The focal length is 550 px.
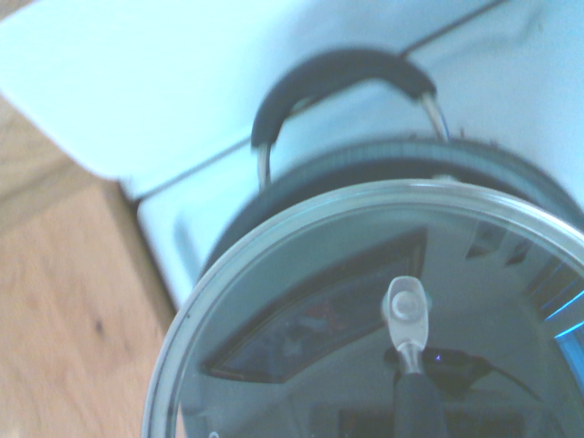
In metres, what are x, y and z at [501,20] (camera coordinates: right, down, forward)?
(0.130, -0.121, 0.350)

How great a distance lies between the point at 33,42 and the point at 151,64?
5.6 centimetres

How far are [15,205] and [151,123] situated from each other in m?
0.122

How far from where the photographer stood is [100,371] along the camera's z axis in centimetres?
34.9

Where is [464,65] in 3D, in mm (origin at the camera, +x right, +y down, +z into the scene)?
(108, -93, 350)

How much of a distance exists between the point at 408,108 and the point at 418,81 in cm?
9.8

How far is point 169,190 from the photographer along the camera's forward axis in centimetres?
37.1

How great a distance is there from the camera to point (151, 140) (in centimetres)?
33.5

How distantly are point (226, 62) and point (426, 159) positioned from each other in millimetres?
134

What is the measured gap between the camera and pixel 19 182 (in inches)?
14.74

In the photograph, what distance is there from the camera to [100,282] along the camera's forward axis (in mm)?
357

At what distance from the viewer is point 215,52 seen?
30.0 cm

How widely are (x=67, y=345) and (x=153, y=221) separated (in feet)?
0.310

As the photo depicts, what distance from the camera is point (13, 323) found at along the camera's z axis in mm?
359

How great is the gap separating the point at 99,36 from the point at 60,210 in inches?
5.41

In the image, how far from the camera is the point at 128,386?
345 mm

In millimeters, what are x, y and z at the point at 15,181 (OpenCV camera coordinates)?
(-187, -22, 375)

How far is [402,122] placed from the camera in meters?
0.352
